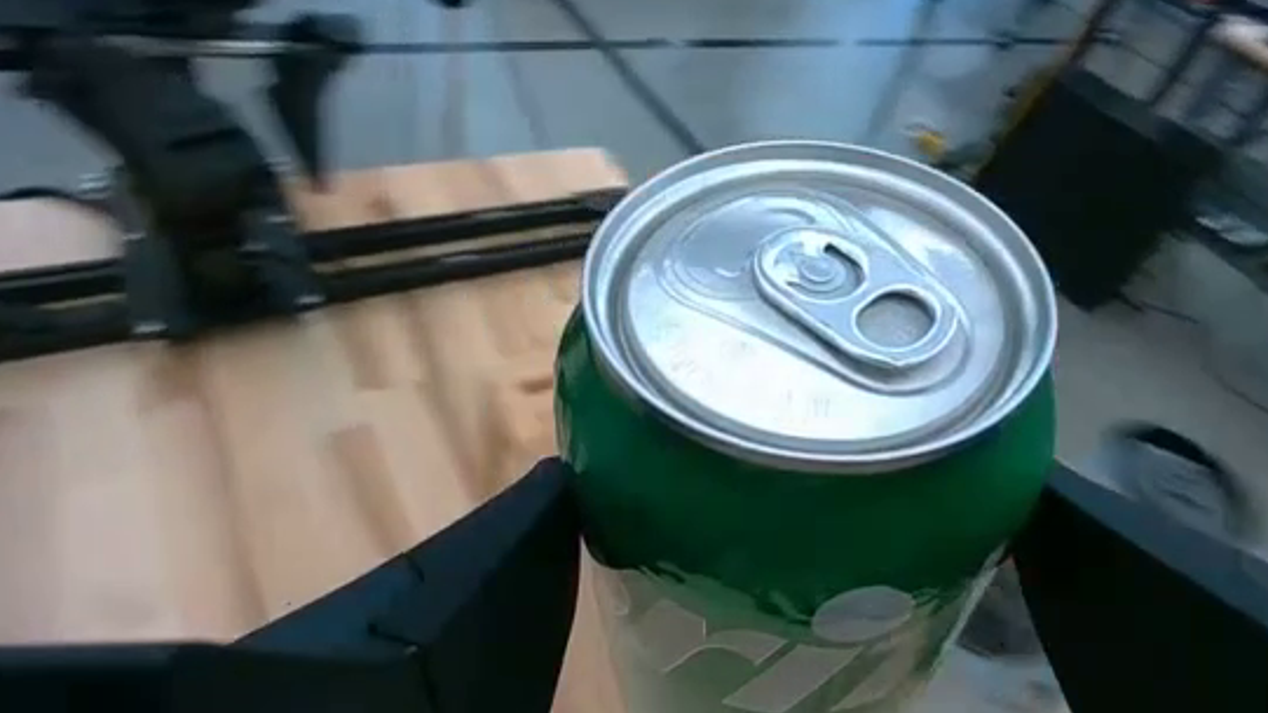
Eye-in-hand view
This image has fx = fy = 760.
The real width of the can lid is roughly 2.1 inches.
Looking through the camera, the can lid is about 3.3 inches away.
